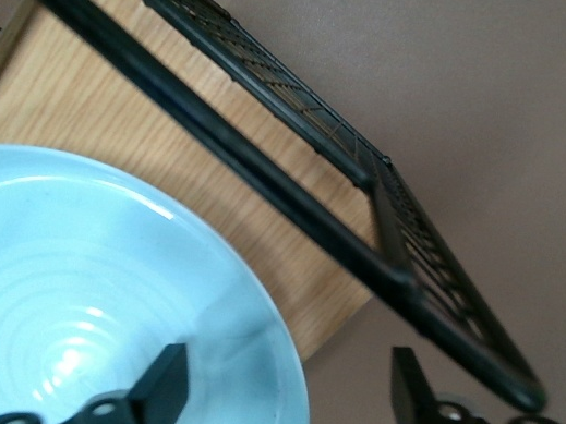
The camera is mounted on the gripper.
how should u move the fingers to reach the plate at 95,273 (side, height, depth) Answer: left 0.070 m, up 0.038 m, back 0.008 m
